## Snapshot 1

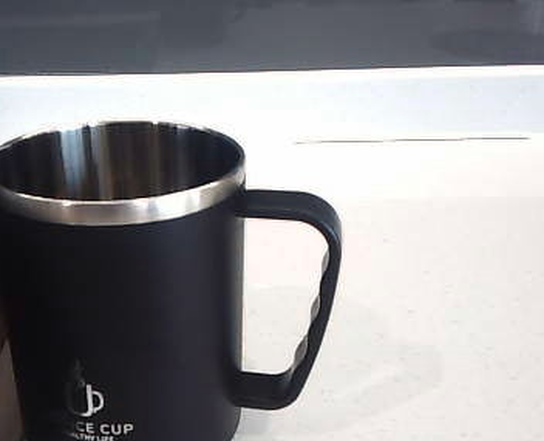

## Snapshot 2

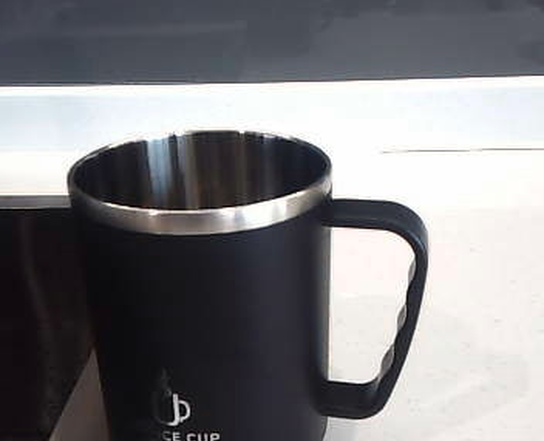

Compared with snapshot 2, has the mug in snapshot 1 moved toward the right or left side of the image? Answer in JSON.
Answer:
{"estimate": "left"}
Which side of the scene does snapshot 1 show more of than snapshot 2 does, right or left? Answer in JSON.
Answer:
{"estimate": "right"}
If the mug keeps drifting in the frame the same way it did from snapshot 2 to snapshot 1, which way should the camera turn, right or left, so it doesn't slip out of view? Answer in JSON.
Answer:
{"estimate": "left"}
